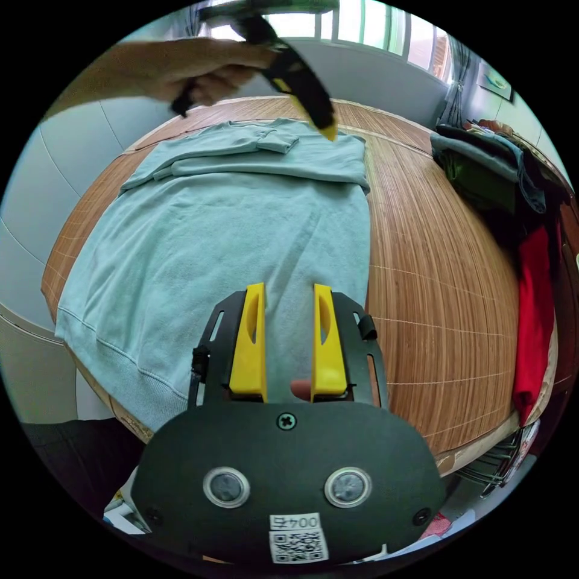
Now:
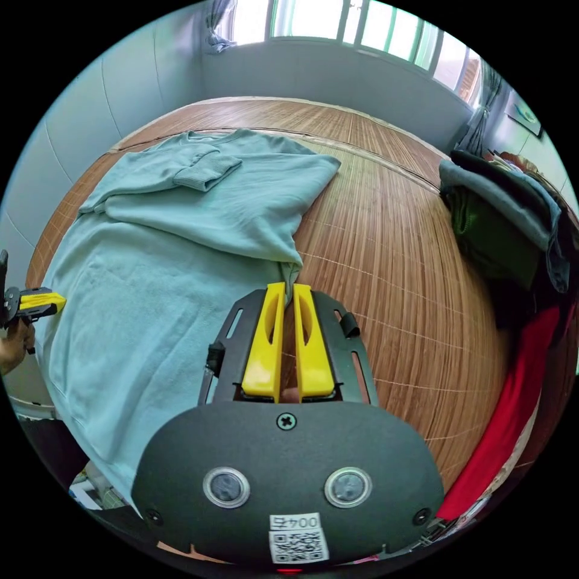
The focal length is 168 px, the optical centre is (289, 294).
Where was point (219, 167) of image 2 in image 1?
[286, 139]
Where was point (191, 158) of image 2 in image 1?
[257, 134]
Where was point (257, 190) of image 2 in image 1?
[324, 153]
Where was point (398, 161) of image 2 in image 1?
[397, 138]
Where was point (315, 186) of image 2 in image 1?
[361, 152]
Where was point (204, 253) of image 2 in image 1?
[310, 183]
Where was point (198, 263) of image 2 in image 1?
[309, 188]
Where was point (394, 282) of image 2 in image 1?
[422, 202]
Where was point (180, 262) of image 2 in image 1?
[293, 188]
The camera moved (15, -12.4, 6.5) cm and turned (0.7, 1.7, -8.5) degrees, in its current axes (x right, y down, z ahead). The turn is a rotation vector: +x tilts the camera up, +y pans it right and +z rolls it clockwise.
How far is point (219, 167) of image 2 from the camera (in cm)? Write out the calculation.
In image 1: (286, 139)
Lens distortion: too large to triangulate
Depth by eye ~ 21.7 cm
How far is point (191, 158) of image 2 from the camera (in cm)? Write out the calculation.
In image 1: (257, 134)
Lens distortion: too large to triangulate
Depth by eye ~ 21.9 cm
